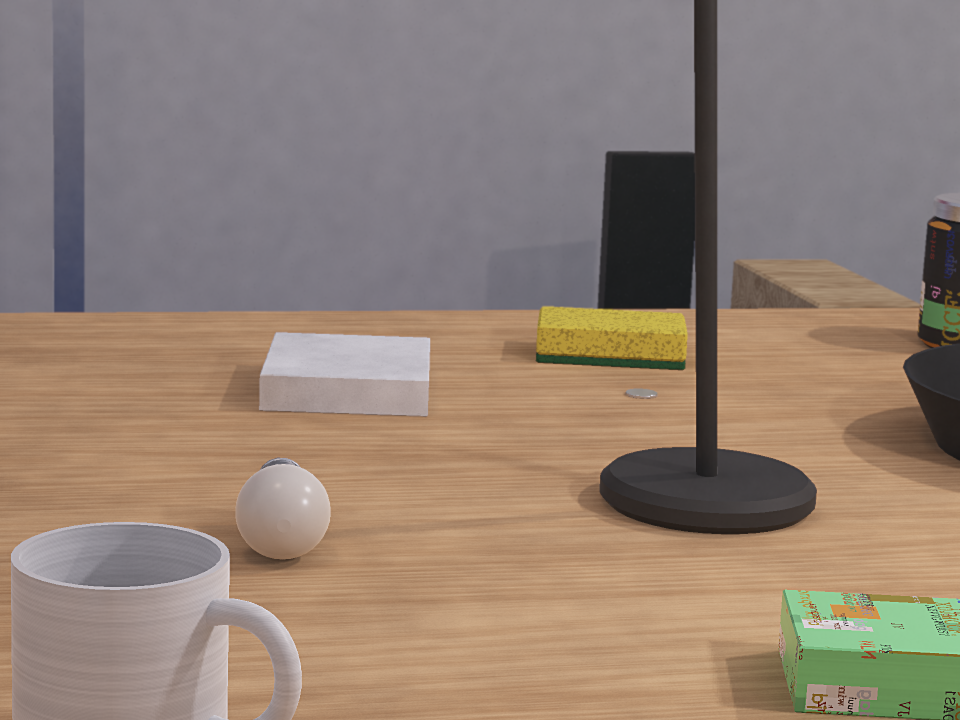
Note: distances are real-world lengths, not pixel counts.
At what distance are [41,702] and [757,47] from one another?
388.6cm

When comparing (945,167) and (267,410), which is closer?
(267,410)

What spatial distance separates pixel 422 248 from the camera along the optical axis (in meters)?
4.682

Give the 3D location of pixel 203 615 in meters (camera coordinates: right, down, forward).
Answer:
(-0.101, 0.093, 0.770)

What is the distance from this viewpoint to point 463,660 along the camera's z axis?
3.020 feet

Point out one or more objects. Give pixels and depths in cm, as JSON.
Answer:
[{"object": "coin", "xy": [641, 393], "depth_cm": 141.1}, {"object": "bulb", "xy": [282, 510], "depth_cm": 102.1}]

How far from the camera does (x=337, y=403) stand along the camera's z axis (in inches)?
52.39

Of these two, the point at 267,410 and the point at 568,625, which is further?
the point at 267,410

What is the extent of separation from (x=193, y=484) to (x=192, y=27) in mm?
3595

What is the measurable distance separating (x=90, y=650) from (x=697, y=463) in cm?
48.3

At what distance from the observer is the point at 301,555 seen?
1.043 metres

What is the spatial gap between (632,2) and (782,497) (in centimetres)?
348.9

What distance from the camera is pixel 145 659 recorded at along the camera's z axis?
75.8 cm

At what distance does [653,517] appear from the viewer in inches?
44.10

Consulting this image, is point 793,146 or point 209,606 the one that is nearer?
point 209,606

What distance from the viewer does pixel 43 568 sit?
808 mm

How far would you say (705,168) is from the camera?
109.2 centimetres

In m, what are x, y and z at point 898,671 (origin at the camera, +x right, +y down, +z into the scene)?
(0.173, 0.129, 0.871)
